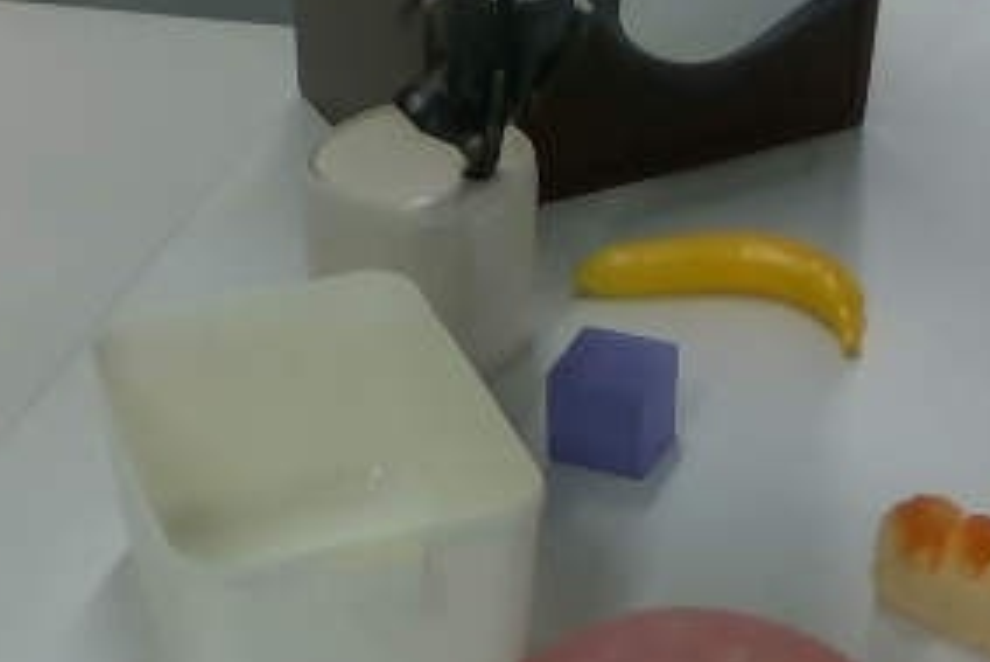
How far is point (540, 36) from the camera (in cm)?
113.0
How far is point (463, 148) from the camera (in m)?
1.253
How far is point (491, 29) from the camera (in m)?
1.119
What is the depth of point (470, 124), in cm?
122.2
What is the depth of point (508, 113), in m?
1.229
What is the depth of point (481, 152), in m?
1.253
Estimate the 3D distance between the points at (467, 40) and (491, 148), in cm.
13.2
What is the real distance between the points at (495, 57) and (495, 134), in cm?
11.0
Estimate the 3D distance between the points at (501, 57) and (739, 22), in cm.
20.7
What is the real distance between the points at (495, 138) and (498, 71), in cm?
8.3
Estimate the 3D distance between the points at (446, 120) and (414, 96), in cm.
2.5
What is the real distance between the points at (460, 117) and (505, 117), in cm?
3.0
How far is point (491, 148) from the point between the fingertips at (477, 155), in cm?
1.6
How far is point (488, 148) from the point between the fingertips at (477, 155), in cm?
2.3
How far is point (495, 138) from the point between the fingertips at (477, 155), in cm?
2.7
